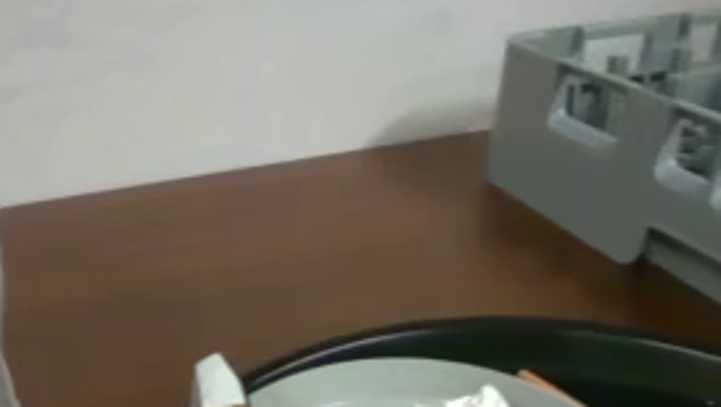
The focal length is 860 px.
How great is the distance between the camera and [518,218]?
610 mm

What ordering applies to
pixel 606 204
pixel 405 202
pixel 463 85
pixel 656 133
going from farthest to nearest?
pixel 463 85 → pixel 405 202 → pixel 606 204 → pixel 656 133

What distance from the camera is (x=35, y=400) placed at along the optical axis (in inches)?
15.81

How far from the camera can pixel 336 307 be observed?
1.614ft

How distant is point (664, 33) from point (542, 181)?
170 millimetres

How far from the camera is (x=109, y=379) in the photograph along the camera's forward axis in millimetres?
420

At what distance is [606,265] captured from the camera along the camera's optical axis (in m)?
0.552

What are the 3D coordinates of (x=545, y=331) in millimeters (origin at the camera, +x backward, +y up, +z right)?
(-429, -63, 89)

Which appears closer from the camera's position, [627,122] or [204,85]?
[627,122]

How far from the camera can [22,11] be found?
0.565 meters

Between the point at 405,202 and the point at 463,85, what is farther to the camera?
the point at 463,85

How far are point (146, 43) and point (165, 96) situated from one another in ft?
0.135

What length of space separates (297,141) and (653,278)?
293mm

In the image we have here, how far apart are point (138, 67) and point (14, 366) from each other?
26.3 centimetres

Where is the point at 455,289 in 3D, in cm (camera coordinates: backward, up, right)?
(-51.6, -5.2, 5.5)

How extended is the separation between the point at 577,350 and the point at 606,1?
439 mm

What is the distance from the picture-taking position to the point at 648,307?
0.504m

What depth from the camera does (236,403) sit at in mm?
311

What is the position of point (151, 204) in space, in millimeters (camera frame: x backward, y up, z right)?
(-617, -1, -153)

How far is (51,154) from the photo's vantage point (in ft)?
1.995

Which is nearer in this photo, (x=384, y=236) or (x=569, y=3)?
(x=384, y=236)

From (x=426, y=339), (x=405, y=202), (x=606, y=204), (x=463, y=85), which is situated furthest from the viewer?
(x=463, y=85)

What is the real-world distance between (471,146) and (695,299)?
0.873ft
